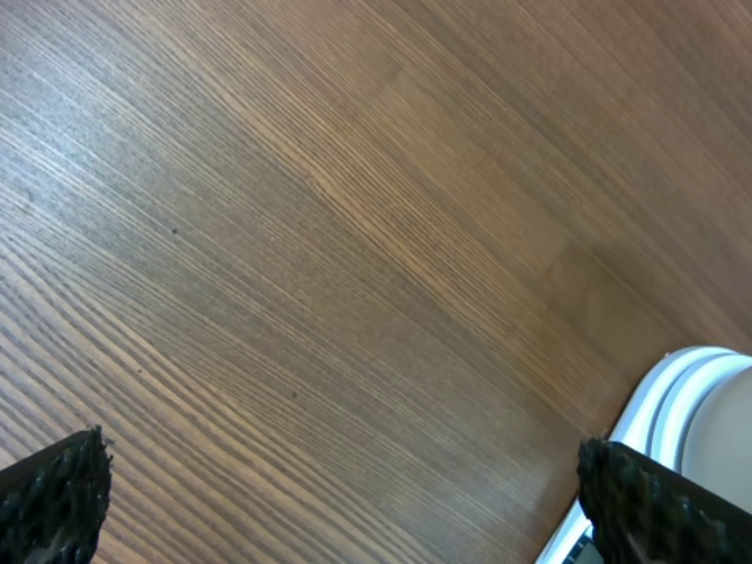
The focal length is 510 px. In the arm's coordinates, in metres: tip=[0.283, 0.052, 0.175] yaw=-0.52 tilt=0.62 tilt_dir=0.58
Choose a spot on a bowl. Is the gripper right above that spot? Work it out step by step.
Bowl: pixel (740, 417)
Where the gripper would land: (244, 375)
Offset right in the image ~ 0.272 m
Offset up in the image ~ -0.024 m
Image right, in the arm's axes = (cos(yaw), sin(yaw)) = (cos(-0.52), sin(-0.52)) = (0.868, -0.497)
Image up, in the arm's axes = (-sin(yaw), cos(yaw)) = (0.497, 0.868)
Move = offset right * image right + offset up * image up = 0.272 * (0.868, -0.497) + (-0.024) * (0.497, 0.868) = (0.224, -0.156) m
Target = tip + move = (0.283, 0.052) + (0.224, -0.156) = (0.507, -0.104) m
Length of the move = sqrt(0.224**2 + (-0.156)**2) = 0.273 m
Lined up (within 0.02 m)? 0.273 >= 0.02, so no
